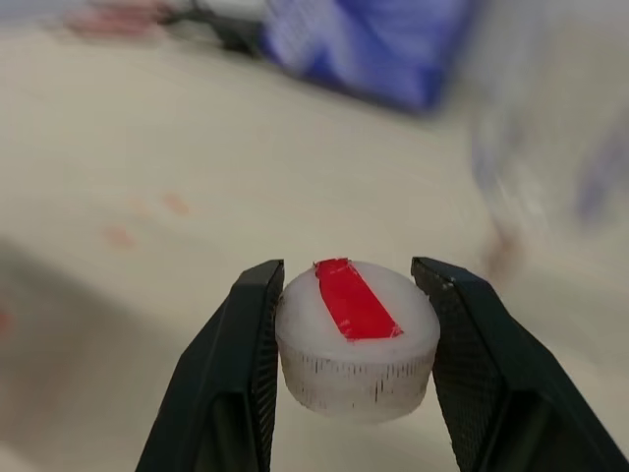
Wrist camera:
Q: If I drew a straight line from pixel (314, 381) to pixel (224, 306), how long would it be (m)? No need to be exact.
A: 0.02 m
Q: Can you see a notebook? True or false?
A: false
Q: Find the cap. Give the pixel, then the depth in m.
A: (356, 335), 0.07 m
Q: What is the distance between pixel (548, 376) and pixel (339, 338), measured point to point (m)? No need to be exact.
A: 0.04 m
